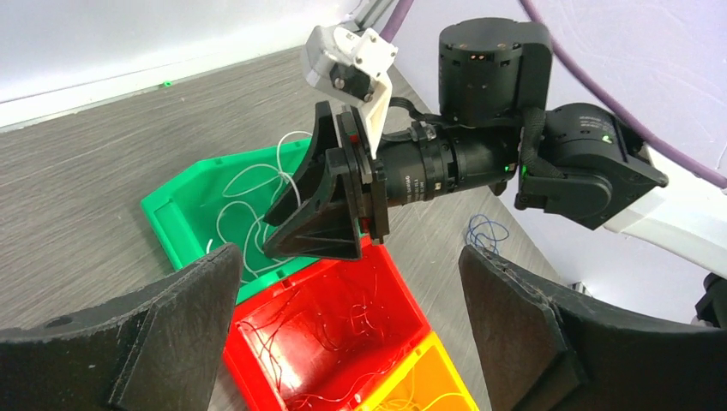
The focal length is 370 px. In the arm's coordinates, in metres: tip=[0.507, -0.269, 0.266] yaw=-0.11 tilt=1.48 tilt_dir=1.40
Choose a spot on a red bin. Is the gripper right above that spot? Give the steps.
Red bin: at (249, 360)
Where the gripper would land: (201, 359)
Offset right in the picture: about 0.030 m
Offset up in the picture: about -0.005 m
Picture right, in the arm's axes = (cos(yaw), sin(yaw)) = (cos(-0.11), sin(-0.11)) = (0.994, -0.110)
Picture up, in the arm's axes = (-sin(yaw), cos(yaw)) = (0.110, 0.994)
Move = offset right * picture right + offset up * picture up = 0.030 * (0.994, -0.110) + (-0.005) * (0.110, 0.994) = (0.029, -0.008) m
Goal = tip + move = (0.507, -0.269) + (0.029, -0.008) = (0.536, -0.277) m
Distance to move = sqrt(0.029^2 + (-0.008)^2) = 0.030 m
Lined up (within 0.02 m)? 0.030 >= 0.02, so no
